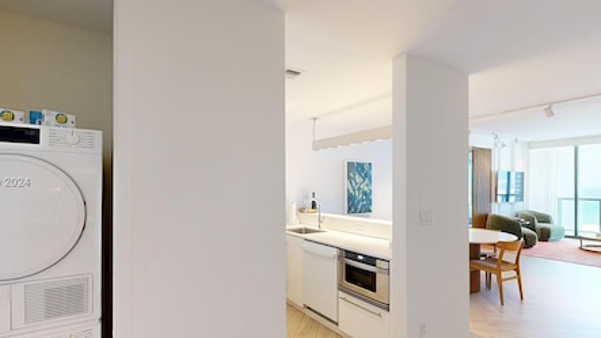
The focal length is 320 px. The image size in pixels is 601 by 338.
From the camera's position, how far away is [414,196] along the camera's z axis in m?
2.41

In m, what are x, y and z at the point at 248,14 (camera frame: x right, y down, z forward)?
(-0.27, -0.80, 1.69)

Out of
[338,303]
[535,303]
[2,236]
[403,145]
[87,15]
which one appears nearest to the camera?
[2,236]

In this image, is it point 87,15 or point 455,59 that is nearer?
point 87,15

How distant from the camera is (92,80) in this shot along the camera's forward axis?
2.11m

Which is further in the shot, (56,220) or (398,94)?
(398,94)

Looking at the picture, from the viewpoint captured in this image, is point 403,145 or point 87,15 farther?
point 403,145

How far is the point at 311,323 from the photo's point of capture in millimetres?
3330

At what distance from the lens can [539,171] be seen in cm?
858

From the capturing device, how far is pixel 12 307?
3.92 ft

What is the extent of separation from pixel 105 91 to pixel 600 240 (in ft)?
32.8

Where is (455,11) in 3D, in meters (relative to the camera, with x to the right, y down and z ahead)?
(0.87, -0.89, 1.87)

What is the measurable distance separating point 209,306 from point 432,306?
5.94 ft

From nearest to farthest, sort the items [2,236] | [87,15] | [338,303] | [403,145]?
[2,236], [87,15], [403,145], [338,303]

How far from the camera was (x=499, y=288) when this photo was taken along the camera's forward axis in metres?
3.81

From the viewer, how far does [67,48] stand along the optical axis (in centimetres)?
203

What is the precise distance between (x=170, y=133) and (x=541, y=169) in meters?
9.93

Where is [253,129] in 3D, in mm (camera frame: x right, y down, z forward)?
(-253, -202, 1672)

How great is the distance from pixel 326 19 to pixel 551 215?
936 cm

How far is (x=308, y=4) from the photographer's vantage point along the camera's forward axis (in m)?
1.77

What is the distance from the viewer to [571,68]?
2782 millimetres

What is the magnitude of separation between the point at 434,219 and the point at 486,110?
2.65 metres

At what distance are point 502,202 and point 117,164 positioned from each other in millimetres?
8506
